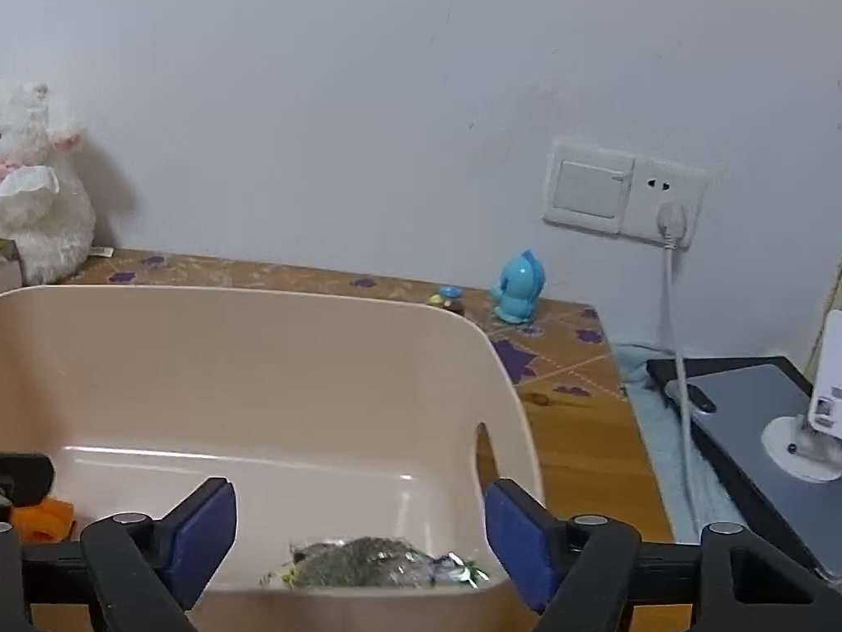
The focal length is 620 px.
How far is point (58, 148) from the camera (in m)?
0.569
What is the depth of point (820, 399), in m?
0.428
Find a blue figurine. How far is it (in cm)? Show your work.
Position in the image: (522, 281)
Endpoints: (506, 322), (530, 251)
Span in the image = sqrt((530 - 506)^2 + (322 - 251)^2) = 75 px
True span ≈ 7.5 cm
Distance from the camera = focal length * true span / span in the image = 620 * 7.5 / 75 = 62.0 cm
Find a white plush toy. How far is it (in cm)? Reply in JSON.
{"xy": [32, 195], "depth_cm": 55.8}
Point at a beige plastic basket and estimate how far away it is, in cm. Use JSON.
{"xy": [339, 412], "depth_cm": 37.1}
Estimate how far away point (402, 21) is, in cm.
55.1
